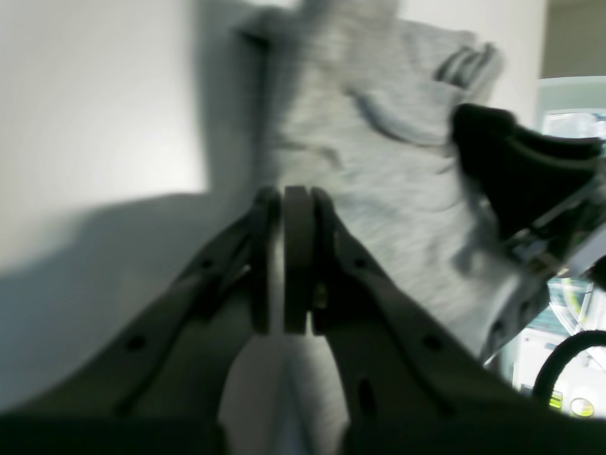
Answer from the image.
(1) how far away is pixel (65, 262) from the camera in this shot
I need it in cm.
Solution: 9.4 centimeters
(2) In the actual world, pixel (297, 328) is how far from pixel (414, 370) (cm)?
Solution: 4.8 centimeters
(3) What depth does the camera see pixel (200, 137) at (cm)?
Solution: 12.1 centimeters
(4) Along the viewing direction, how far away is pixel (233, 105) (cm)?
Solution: 12.9 centimeters
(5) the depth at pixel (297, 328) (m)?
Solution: 0.101 meters
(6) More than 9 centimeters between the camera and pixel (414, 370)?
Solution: no
